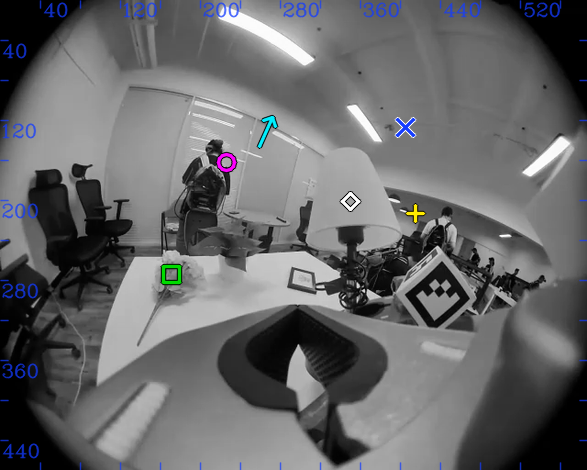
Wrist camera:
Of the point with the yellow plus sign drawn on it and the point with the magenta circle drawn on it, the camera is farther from the point with the yellow plus sign drawn on it.
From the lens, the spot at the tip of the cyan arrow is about 2.0 m away.
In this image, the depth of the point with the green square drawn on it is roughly 0.3 m.
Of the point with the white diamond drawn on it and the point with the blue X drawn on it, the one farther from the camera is the point with the blue X drawn on it.
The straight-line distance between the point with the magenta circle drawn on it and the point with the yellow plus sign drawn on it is 4.8 m.
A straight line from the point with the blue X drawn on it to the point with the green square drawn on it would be 4.3 m long.
